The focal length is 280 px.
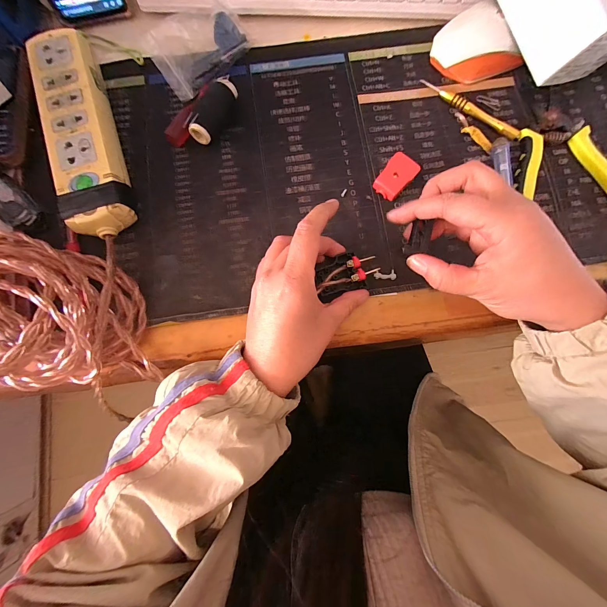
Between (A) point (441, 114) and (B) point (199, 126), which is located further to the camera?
(A) point (441, 114)

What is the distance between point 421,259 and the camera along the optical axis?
220 millimetres

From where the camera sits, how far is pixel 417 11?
1.015 ft

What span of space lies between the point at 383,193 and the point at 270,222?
0.380 feet

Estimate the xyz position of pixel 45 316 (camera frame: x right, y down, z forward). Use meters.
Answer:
(-0.203, 0.011, 0.223)

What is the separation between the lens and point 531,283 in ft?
0.61

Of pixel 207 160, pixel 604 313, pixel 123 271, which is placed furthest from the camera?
pixel 207 160

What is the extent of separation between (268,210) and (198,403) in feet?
0.62

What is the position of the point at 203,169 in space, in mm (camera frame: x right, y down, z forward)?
(-102, -136, 289)

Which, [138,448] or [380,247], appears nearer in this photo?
[138,448]

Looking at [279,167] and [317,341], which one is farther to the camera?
[279,167]

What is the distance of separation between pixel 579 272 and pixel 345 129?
0.24 meters

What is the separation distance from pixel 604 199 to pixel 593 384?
0.22m

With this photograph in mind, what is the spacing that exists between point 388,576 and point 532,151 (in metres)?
0.39

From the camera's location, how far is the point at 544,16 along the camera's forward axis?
0.25m

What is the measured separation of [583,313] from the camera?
185 mm

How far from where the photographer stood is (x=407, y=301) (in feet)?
0.89

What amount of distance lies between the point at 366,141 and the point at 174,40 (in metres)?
0.22

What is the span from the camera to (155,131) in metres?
0.30

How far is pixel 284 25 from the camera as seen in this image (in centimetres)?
30.9

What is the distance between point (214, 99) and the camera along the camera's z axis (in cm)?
28.3

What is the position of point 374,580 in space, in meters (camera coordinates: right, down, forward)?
(0.051, 0.198, 0.203)

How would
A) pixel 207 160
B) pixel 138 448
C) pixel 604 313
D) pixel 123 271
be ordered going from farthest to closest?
pixel 207 160
pixel 123 271
pixel 138 448
pixel 604 313
